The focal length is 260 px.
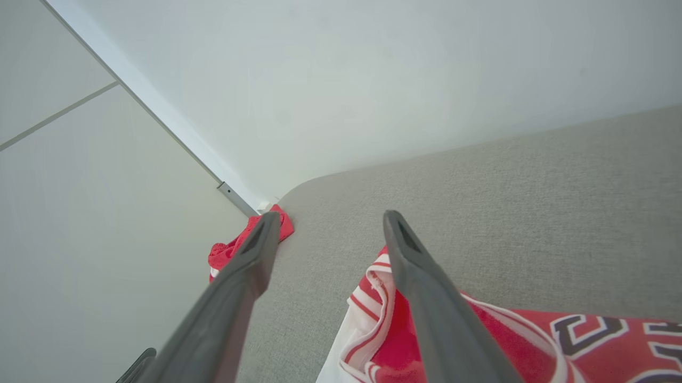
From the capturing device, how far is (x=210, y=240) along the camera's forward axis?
101.7cm

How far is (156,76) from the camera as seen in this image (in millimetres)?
900

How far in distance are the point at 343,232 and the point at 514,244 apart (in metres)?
0.196

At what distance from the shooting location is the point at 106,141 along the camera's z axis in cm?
81.9

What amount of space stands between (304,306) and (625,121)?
0.379 metres

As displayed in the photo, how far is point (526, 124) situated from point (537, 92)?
0.057m

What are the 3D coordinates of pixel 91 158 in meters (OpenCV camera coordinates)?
(-0.775, -0.092, 0.782)

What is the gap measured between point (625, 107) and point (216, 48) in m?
0.820

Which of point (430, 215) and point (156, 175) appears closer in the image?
point (430, 215)

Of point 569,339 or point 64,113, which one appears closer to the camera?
point 569,339

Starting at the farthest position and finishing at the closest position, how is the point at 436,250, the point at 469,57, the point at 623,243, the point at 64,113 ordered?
the point at 64,113 > the point at 469,57 > the point at 436,250 > the point at 623,243

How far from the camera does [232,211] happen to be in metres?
1.107

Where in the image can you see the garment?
[533,341]

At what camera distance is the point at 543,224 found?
20.4 cm

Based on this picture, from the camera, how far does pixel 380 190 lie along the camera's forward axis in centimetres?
38.0

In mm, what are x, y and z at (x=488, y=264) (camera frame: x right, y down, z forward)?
(116, 60, 205)

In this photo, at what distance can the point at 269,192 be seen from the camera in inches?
41.68

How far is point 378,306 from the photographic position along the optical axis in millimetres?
186
